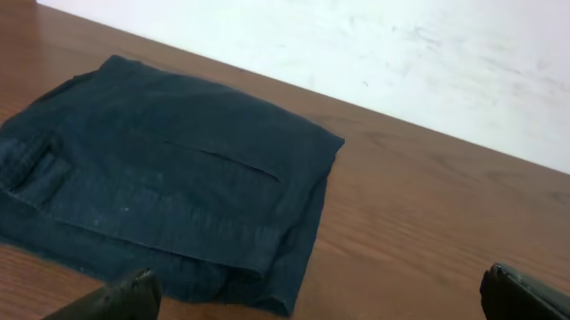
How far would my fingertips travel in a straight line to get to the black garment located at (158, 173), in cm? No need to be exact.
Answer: 22cm.
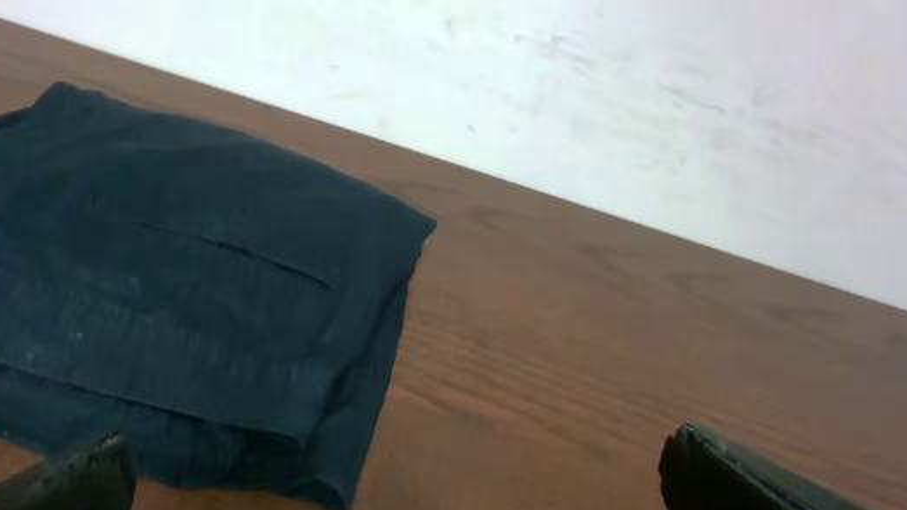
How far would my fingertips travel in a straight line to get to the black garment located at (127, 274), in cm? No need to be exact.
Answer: 22cm.
